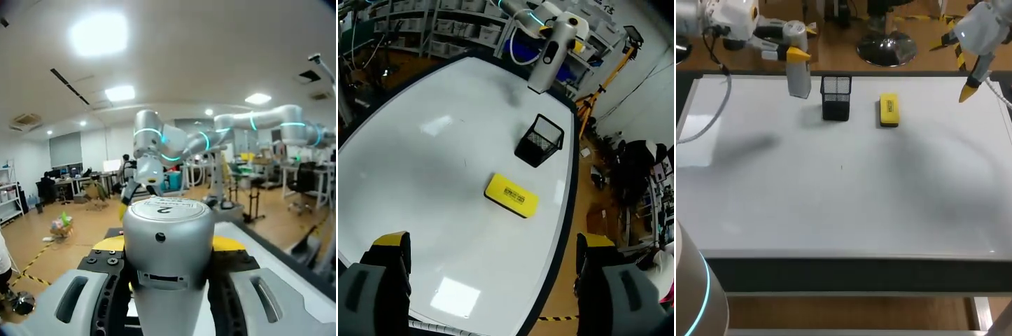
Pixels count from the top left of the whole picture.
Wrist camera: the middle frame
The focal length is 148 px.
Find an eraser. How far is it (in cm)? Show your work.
Location: (511, 196)
Opposite edges: (488, 183), (536, 210)
Size in pixels = sqrt((536 - 488)^2 + (210 - 183)^2) = 55 px
Actual size ≈ 11.2 cm
Distance from the camera = focal length * actual size / size in pixels = 148 * 11.2 / 55 = 30.1 cm
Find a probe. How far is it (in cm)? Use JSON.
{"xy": [549, 52], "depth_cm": 20.9}
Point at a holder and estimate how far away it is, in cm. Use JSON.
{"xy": [539, 140], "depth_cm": 30.2}
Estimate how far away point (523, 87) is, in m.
0.550
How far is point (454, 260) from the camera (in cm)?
22.6
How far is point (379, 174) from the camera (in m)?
0.242
